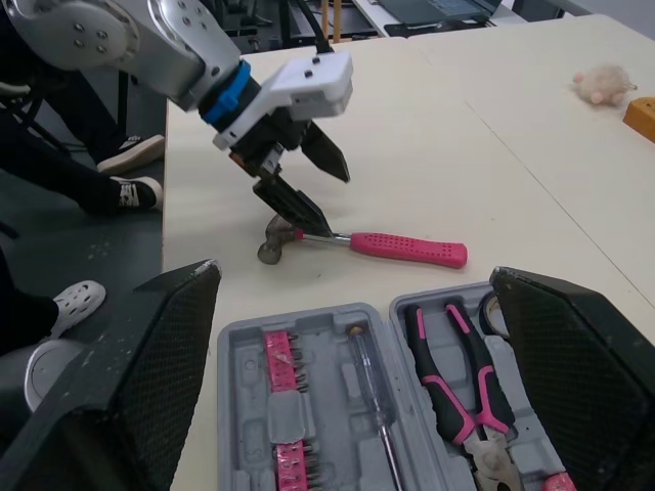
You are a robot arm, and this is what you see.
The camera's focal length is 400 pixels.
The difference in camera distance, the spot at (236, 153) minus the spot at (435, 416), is forty-four millimetres.
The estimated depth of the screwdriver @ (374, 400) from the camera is two hundred sixty-one millimetres.
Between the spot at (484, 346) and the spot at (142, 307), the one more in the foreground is the spot at (142, 307).
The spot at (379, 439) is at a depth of two hundred forty-two millimetres.
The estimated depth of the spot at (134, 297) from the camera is seventy-two millimetres.
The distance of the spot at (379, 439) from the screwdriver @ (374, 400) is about twenty-five millimetres.
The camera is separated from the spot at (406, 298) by three hundred five millimetres.
